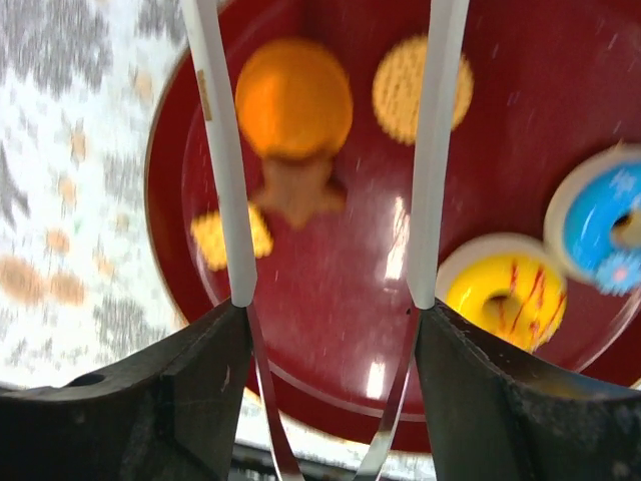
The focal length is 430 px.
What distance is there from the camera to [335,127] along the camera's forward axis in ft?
0.73

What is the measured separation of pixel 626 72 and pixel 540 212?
76 mm

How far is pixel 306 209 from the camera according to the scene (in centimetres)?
24.2

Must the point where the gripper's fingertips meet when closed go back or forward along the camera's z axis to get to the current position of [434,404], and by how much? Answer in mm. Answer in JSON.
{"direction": "back", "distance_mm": 36}

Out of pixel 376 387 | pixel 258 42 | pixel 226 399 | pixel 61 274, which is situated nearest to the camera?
pixel 226 399

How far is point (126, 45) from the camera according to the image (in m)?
0.25

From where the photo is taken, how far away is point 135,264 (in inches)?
12.00

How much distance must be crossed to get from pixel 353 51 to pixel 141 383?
0.635 feet

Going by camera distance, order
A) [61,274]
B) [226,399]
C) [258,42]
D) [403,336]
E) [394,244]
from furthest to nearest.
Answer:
[61,274]
[403,336]
[394,244]
[258,42]
[226,399]

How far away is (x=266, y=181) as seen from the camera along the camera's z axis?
0.23m

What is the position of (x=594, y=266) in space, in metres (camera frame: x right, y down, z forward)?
(0.131, 0.012, 0.202)

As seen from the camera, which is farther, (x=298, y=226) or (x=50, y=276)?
(x=50, y=276)

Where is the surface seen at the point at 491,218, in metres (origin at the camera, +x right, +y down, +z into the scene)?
(0.095, -0.012, 0.237)

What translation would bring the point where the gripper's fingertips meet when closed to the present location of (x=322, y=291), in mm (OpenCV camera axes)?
(-3, 13, 130)

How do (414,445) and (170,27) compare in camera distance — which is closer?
(170,27)

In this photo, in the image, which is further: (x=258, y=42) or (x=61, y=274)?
(x=61, y=274)

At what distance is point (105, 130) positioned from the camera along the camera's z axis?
10.62 inches

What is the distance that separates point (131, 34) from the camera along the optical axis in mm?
243

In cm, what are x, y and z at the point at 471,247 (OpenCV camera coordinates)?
(8.2, 0.4, 23.2)

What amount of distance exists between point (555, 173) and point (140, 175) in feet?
0.80

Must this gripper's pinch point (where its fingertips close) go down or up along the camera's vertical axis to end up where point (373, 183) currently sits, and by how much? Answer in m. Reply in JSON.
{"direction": "up", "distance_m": 0.052}

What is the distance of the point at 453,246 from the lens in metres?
0.25

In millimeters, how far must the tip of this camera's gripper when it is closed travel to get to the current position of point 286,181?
98

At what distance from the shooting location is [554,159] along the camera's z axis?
8.61 inches

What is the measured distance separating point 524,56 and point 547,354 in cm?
17.5

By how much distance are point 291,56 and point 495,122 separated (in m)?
0.11

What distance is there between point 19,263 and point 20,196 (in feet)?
0.18
